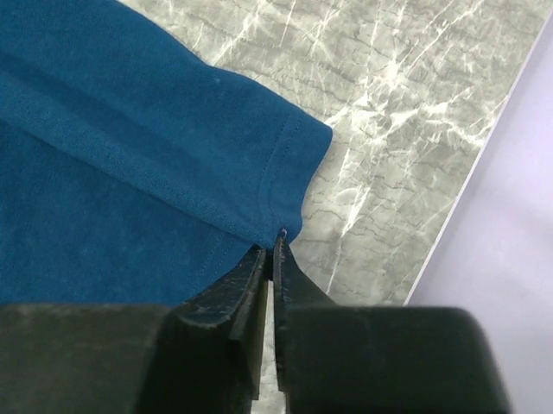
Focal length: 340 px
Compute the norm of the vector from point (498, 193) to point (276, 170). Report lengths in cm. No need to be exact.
Estimated: 15 cm.
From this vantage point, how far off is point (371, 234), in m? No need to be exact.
It's roughly 0.20 m from the lens.
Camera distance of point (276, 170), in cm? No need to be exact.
Point (276, 170) sits about 18 cm away.
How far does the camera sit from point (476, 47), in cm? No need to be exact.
Point (476, 47) sits about 21 cm away.
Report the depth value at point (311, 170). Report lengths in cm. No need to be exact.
The camera is 18 cm from point (311, 170).
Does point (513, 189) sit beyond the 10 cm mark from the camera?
Yes
